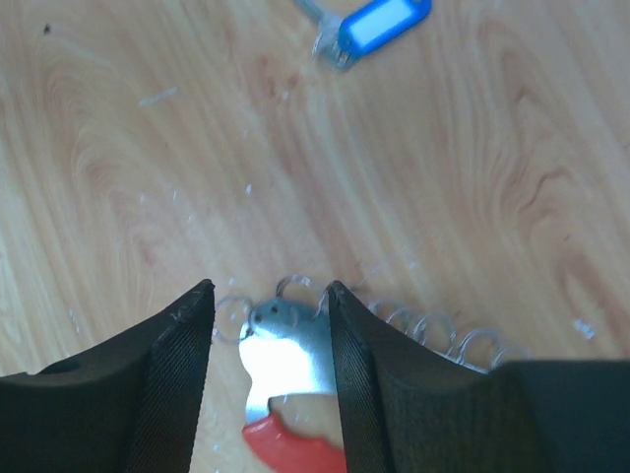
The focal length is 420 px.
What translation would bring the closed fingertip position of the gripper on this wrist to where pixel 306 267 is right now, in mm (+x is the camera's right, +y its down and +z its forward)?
(11, -3, 63)

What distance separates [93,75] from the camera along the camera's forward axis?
223 mm

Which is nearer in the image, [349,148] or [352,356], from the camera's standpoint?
[352,356]

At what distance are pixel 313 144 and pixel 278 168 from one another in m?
0.021

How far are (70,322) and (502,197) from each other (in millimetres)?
232

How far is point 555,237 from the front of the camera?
20.2 centimetres

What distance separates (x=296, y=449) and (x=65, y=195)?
0.597 ft

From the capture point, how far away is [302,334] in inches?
8.25

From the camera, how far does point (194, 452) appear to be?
216mm

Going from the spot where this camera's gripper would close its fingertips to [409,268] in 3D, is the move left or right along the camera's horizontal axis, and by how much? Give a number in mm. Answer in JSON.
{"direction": "right", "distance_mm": 61}

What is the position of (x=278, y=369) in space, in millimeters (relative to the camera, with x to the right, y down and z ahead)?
(-19, 66, 211)

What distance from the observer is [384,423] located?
0.210 ft

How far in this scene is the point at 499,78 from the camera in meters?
0.205

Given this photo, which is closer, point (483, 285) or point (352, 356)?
point (352, 356)

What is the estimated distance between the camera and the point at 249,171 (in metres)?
0.215

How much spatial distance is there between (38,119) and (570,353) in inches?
11.69

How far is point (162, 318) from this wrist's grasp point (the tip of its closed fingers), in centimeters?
5.1

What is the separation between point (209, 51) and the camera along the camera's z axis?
21.7 centimetres

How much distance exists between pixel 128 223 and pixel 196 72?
0.287ft

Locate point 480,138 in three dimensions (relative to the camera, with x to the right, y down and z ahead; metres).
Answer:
(0.078, -0.046, 0.205)

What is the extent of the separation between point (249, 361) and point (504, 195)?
0.483ft

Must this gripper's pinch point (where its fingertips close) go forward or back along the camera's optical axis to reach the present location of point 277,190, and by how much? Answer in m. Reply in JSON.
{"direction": "forward", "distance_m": 0.065}

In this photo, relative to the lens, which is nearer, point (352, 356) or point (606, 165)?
point (352, 356)

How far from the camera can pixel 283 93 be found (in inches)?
8.40

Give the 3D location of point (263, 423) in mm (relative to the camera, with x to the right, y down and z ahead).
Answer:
(-26, 94, 211)
